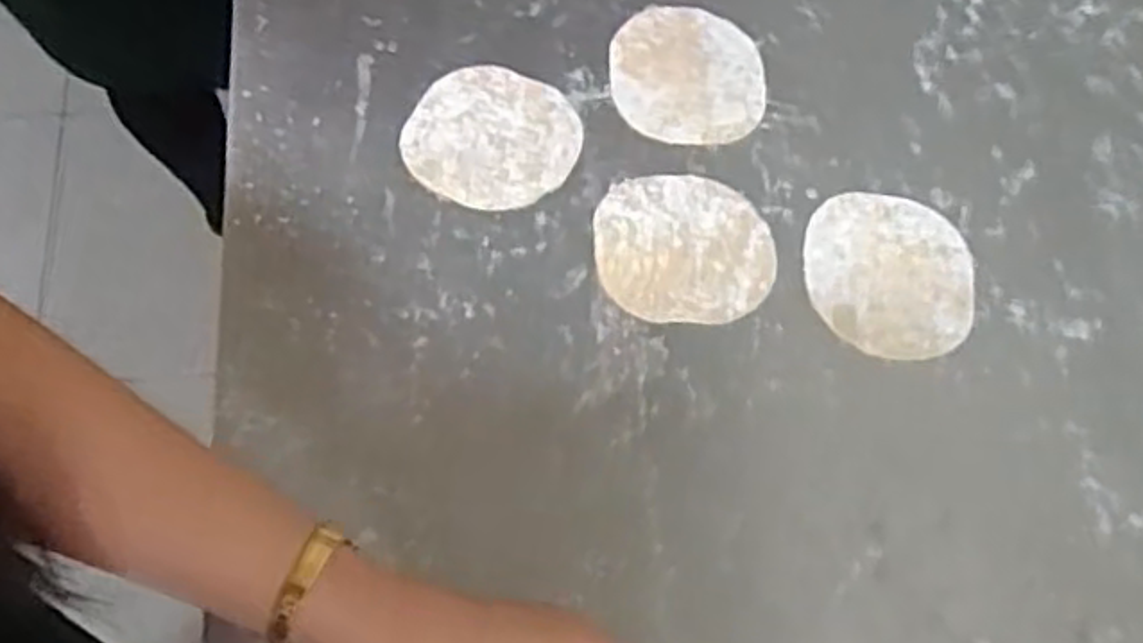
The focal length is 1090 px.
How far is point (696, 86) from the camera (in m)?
0.570
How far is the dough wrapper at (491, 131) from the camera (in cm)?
55.6
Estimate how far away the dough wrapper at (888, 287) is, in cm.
53.0
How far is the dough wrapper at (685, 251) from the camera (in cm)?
53.2
